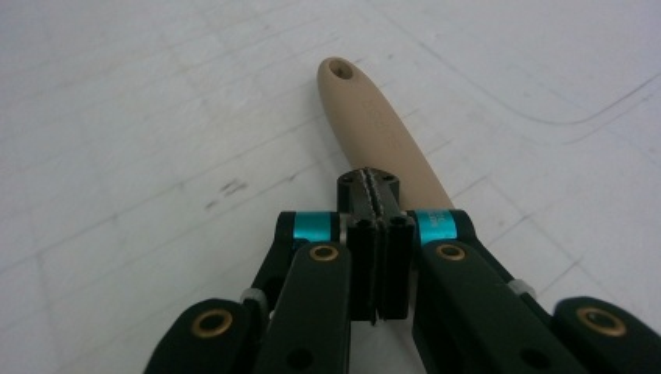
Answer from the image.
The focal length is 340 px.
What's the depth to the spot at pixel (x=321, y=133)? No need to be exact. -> 13 cm.
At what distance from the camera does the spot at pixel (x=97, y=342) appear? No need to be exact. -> 9 cm.
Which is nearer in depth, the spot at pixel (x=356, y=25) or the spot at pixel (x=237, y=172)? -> The spot at pixel (x=237, y=172).
